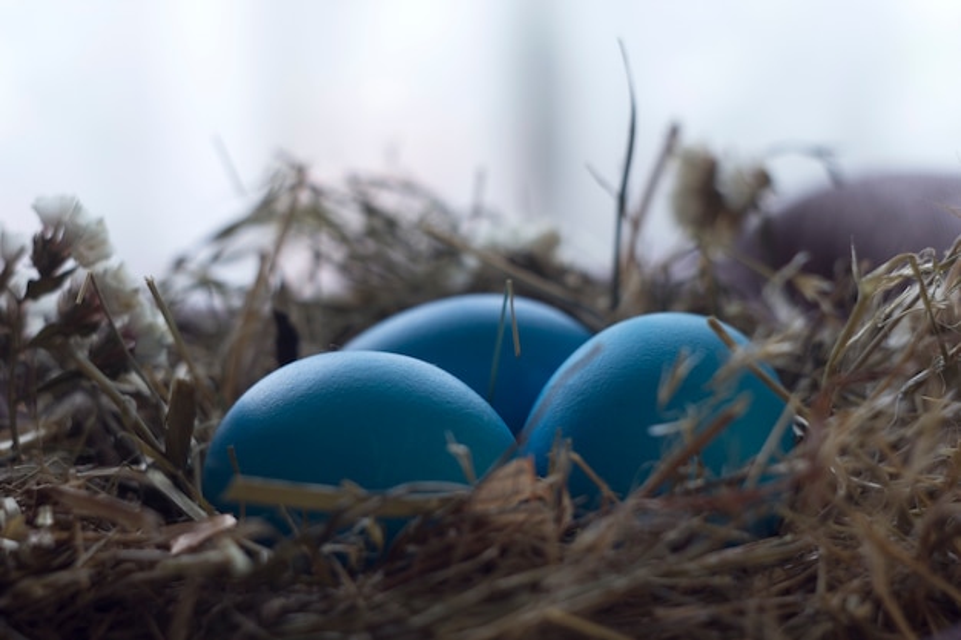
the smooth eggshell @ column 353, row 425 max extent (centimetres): 5.1
